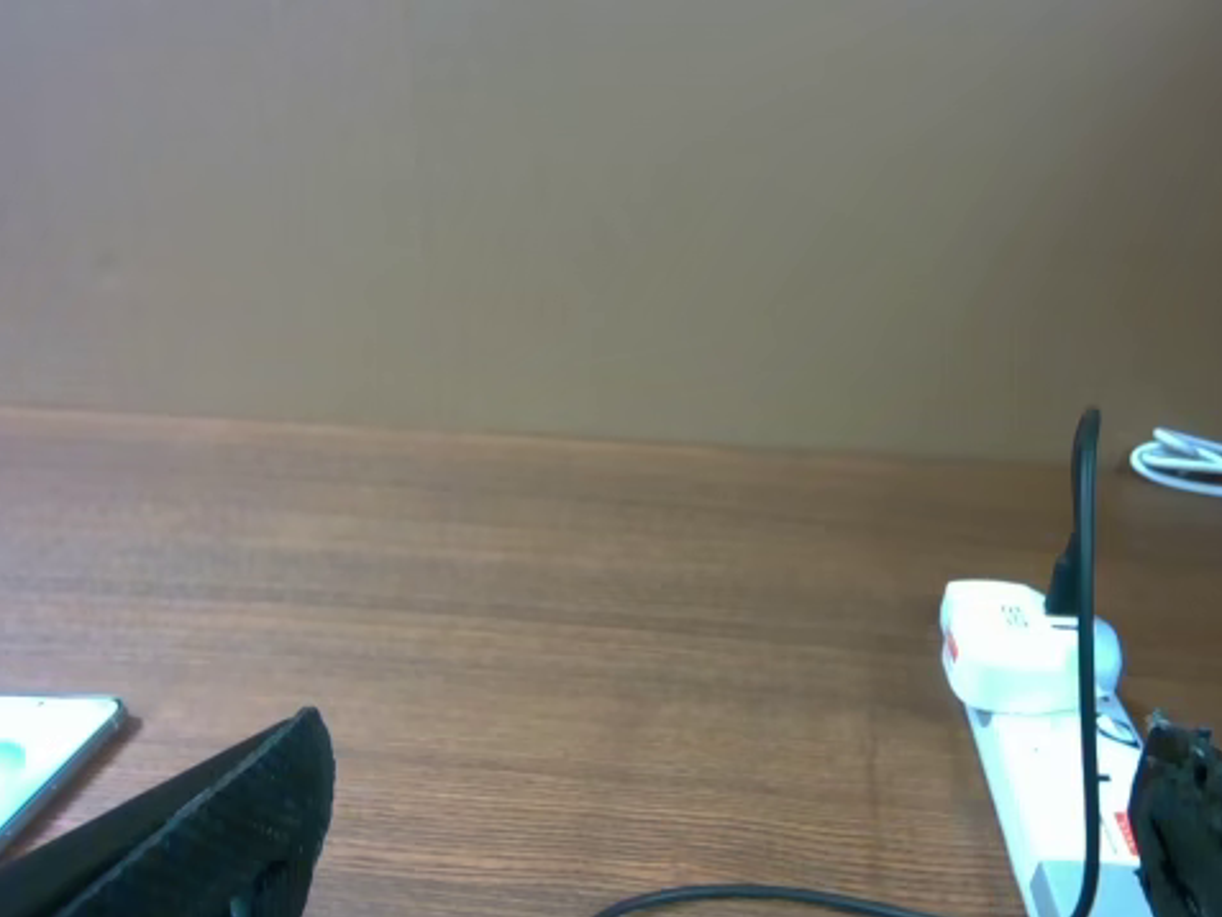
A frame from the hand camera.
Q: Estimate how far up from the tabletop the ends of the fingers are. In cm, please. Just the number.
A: 19.1
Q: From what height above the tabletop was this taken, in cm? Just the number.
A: 26.2
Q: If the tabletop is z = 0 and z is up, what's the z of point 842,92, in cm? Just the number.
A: 25.9
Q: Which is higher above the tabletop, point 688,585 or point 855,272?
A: point 855,272
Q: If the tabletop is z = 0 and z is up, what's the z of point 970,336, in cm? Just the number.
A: 9.9
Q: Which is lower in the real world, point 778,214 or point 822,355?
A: point 822,355
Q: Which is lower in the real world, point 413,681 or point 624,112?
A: point 413,681
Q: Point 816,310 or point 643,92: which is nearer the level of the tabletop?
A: point 816,310
